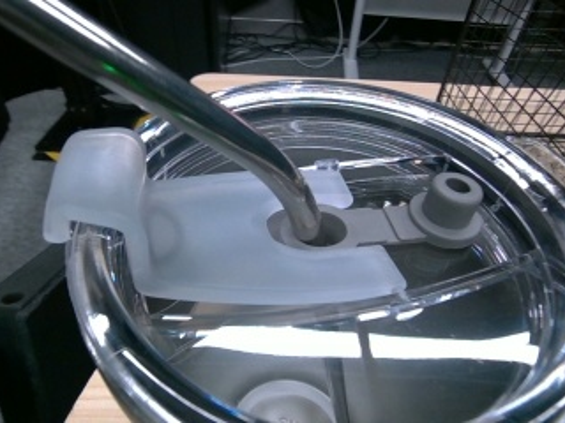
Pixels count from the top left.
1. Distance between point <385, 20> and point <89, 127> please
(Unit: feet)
5.2 feet.
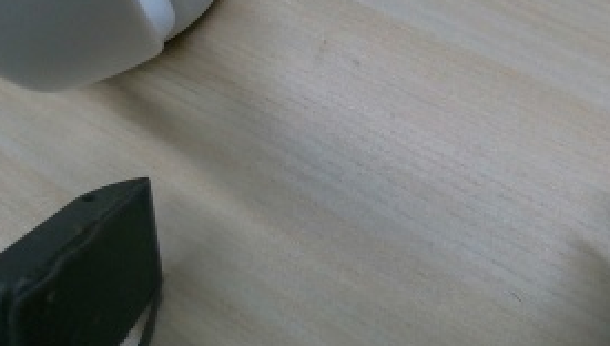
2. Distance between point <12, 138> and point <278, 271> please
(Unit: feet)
0.2 feet.
